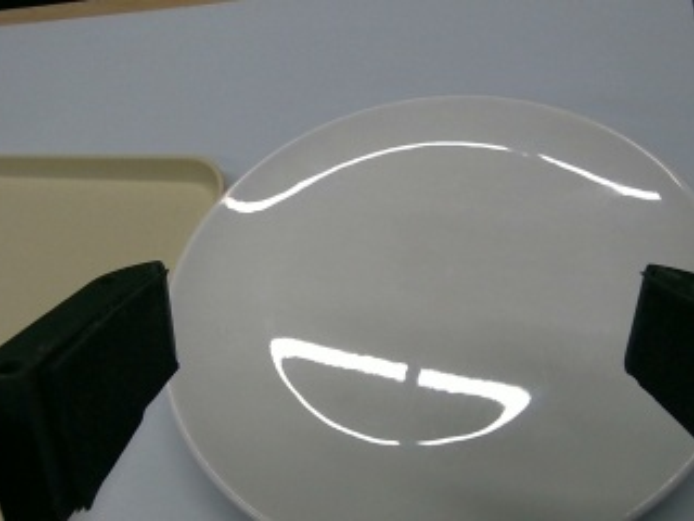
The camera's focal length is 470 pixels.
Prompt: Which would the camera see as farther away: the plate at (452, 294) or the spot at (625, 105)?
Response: Looks like the spot at (625, 105).

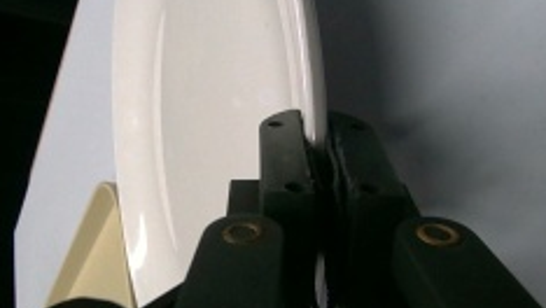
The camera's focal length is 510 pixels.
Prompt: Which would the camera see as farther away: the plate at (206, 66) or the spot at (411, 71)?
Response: Looks like the plate at (206, 66).

